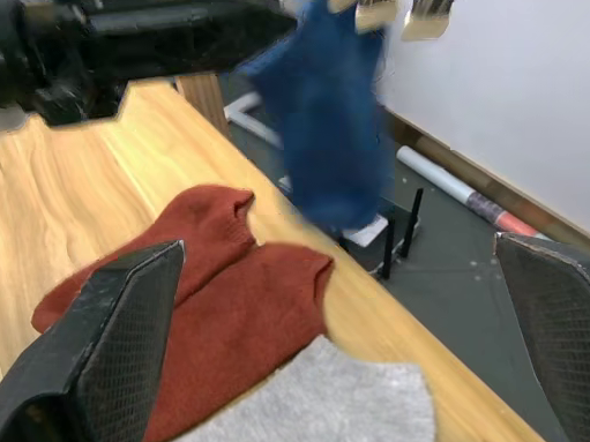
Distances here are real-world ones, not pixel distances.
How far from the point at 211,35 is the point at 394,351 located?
218 mm

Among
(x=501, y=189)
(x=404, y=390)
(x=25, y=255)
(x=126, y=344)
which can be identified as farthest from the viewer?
(x=501, y=189)

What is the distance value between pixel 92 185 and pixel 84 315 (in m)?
0.401

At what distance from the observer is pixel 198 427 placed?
10.59 inches

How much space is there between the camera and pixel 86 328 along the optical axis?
0.218ft

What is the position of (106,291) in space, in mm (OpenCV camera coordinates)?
(-30, 11, 74)

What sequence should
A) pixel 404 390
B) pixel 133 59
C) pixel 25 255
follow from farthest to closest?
pixel 25 255, pixel 404 390, pixel 133 59

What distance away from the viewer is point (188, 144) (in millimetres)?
466

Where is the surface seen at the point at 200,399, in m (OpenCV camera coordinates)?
(-0.057, 0.108, 0.278)

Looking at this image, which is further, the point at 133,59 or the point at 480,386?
the point at 480,386

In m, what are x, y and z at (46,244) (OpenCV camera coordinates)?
(-0.209, 0.019, 0.383)

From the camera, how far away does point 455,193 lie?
1229mm

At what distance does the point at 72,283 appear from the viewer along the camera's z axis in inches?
12.94

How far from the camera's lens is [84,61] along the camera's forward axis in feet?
0.516

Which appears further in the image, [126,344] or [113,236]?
[113,236]

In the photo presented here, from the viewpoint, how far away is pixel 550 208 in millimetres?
1106

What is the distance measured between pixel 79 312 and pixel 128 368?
0.040 ft

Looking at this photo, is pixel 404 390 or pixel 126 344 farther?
pixel 404 390

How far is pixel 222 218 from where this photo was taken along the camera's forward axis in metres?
0.385

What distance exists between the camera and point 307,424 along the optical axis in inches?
10.28

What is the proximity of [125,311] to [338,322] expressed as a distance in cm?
25.1

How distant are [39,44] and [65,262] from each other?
10.11 inches

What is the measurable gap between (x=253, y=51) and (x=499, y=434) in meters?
0.237
